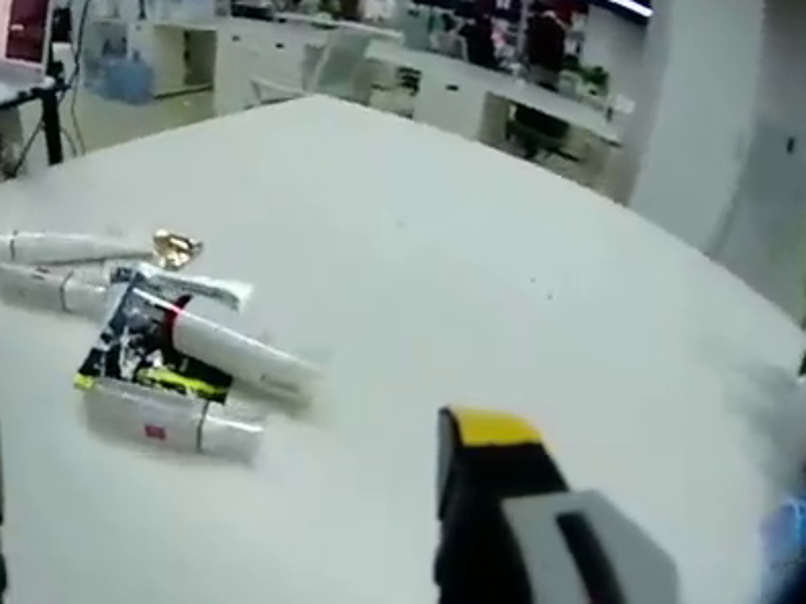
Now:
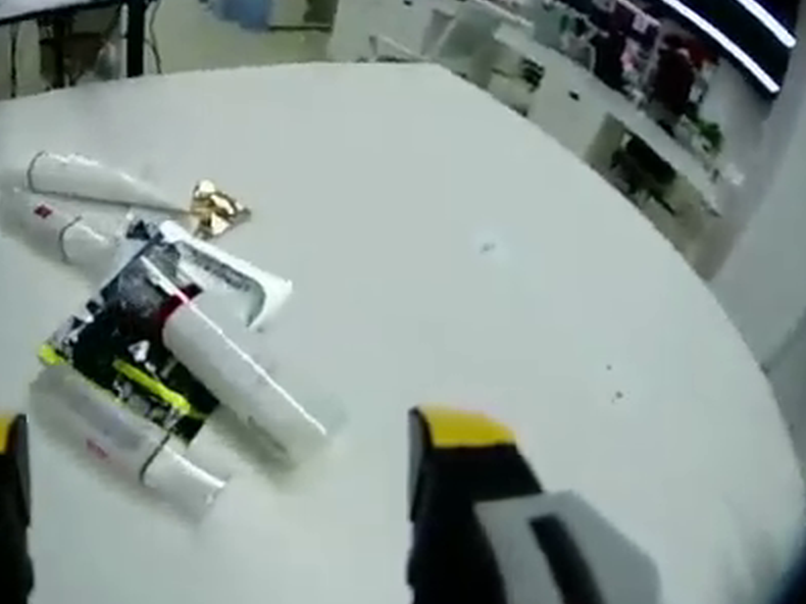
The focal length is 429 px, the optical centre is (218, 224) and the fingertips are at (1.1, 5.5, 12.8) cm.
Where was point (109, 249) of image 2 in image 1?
[102, 293]
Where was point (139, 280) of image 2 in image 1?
[138, 307]
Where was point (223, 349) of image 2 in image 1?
[223, 336]
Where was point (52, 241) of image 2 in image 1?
[53, 297]
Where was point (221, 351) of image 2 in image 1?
[222, 338]
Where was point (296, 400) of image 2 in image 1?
[293, 355]
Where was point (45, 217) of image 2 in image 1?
[42, 279]
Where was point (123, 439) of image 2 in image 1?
[175, 414]
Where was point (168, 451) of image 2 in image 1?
[210, 420]
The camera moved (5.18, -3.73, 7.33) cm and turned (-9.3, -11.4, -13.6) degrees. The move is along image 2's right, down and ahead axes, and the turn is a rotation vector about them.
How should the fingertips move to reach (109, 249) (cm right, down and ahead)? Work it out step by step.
In image 1: (102, 293)
Lens distortion: small
With the camera's turn undone = (102, 293) rotated by (9.3, 11.4, 13.6) degrees = (186, 204)
Shift in x = 186 - 109 = 77 px
Pixels from centre = 186 - 218 = -32 px
Depth = (focal length * move right - pixels from centre * move ahead) / shift = (429 * 5.18 - (-32) * 7.33) / 77 = (2222.22 - (-234.56)) / 77 = 2456.78 / 77 = 31.9 cm
Right of the camera ~ -8.3 cm
Down from the camera ~ 2.0 cm
Offset = (right, down, depth) - fingertips = (-8.3, 2.0, 31.9) - (1.1, 5.5, 12.8) = (-9.4, -3.5, 19.1) cm
Would the fingertips close on that exact spot? no
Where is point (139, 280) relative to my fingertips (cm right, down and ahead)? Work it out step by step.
In image 1: (138, 307)
Lens distortion: small
With the camera's turn undone = (138, 307) rotated by (9.3, 11.4, 13.6) degrees = (216, 225)
Shift in x = 216 - 139 = 77 px
Pixels from centre = 216 - 218 = -2 px
Depth = (focal length * move right - pixels from centre * move ahead) / shift = (429 * 5.18 - (-2) * 7.33) / 77 = (2222.22 - (-14.66)) / 77 = 2236.88 / 77 = 29.1 cm
Right of the camera = (x - centre x) * depth / focal length = (139 - 218) * 29.1 / 429 = -5.4 cm
Down from the camera = (y - centre y) * depth / focal length = (280 - 224) * 29.1 / 429 = 3.8 cm
Offset = (right, down, depth) - fingertips = (-5.4, 3.8, 29.1) - (1.1, 5.5, 12.8) = (-6.5, -1.7, 16.3) cm
Would the fingertips close on that exact spot? no
